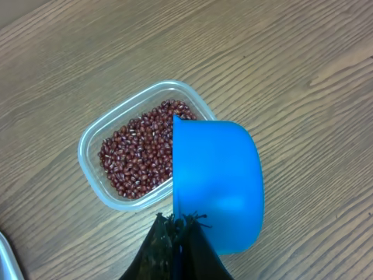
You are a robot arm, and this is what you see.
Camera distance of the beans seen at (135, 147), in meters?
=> 0.31 m
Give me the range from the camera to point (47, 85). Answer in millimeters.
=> 390 mm
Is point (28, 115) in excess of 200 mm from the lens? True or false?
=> true
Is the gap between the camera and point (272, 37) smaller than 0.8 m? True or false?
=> true
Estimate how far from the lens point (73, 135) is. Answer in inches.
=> 15 in
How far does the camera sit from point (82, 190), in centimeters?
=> 35 cm
